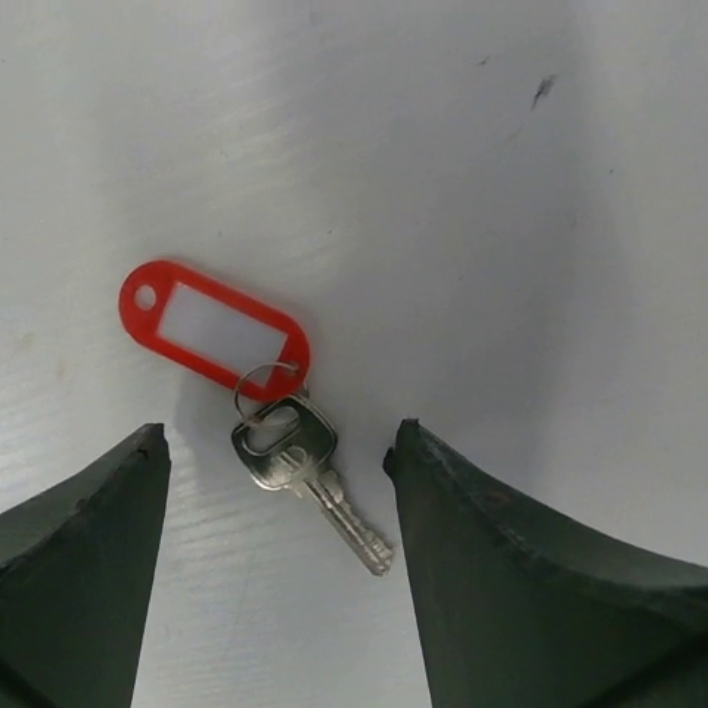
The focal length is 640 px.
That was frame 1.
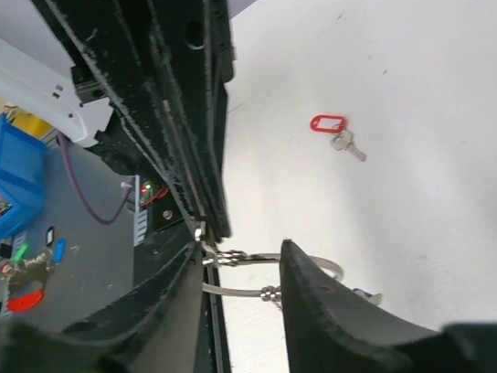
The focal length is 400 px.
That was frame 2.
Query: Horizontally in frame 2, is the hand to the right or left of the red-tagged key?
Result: Left
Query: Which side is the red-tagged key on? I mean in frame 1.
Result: Left
